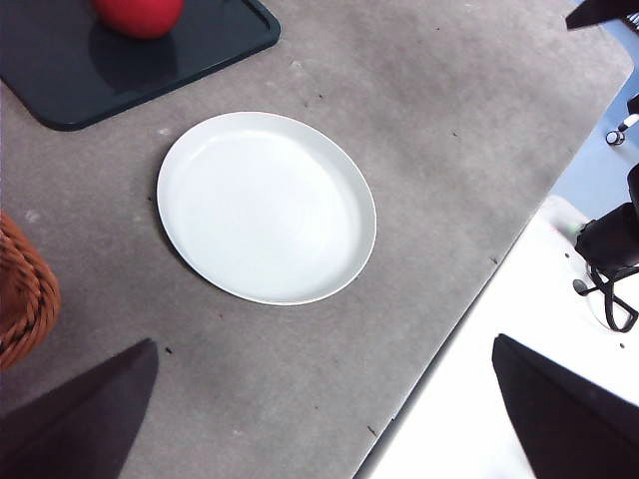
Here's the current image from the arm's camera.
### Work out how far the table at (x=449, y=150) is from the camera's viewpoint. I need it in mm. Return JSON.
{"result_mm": 520}

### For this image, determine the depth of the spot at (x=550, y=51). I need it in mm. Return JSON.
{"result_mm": 712}

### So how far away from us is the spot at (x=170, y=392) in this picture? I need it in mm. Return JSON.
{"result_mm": 304}

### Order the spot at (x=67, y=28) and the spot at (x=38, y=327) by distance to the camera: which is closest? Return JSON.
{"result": "spot at (x=38, y=327)"}

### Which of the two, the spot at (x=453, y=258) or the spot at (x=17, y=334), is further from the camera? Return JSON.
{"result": "spot at (x=453, y=258)"}

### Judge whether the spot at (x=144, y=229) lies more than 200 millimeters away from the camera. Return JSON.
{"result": true}

